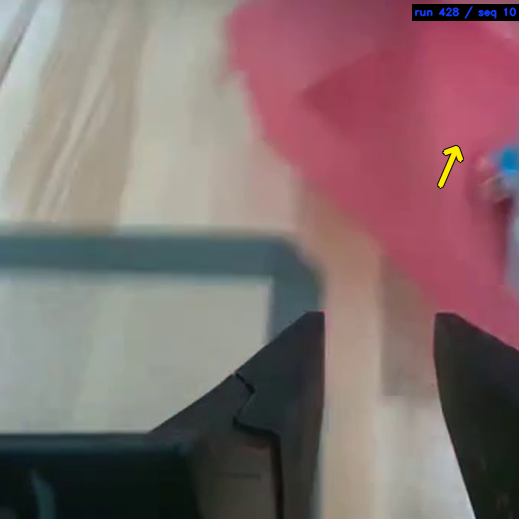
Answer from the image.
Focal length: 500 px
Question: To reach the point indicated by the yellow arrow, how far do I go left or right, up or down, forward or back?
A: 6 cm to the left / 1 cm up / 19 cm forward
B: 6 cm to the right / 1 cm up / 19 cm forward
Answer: B

